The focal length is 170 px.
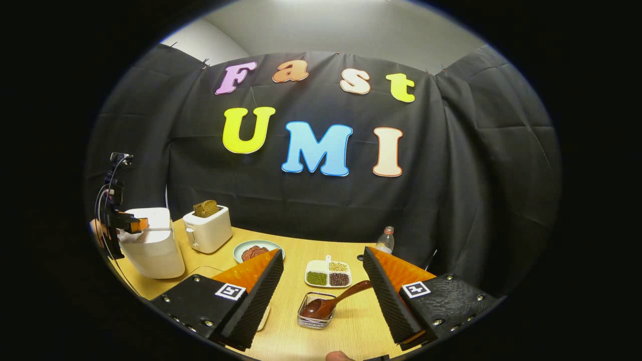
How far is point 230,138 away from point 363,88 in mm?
871

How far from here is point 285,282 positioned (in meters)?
0.415

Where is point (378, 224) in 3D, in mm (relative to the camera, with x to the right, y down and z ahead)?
(320, 266, 845)

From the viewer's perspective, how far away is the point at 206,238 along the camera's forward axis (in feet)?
1.500

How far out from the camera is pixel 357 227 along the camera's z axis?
85.2 centimetres

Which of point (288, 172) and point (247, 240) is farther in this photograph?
point (288, 172)

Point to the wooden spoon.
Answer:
(331, 303)

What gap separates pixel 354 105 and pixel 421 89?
0.568 metres

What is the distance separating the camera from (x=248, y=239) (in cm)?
65.7

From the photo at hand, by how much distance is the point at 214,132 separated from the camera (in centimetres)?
78.5

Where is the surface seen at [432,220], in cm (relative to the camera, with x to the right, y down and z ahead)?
(59.3, 22.9, 69.8)

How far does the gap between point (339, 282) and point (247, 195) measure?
69.5 cm

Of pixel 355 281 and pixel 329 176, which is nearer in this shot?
pixel 355 281

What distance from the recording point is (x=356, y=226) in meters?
0.851

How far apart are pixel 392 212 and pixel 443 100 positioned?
98.6cm

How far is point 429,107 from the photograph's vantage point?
2.607ft

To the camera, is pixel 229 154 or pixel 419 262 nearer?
pixel 419 262

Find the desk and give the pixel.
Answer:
(351, 326)

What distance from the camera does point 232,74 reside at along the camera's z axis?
2.451 feet
